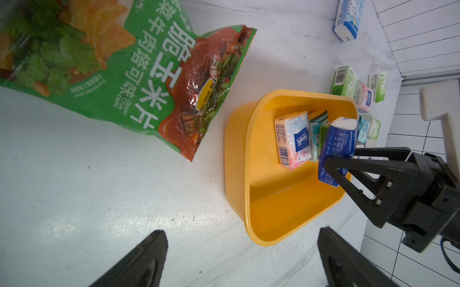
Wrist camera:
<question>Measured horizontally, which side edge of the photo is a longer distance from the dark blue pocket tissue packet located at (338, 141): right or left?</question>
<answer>left</answer>
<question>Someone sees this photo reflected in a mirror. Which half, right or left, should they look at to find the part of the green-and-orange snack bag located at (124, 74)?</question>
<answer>right</answer>
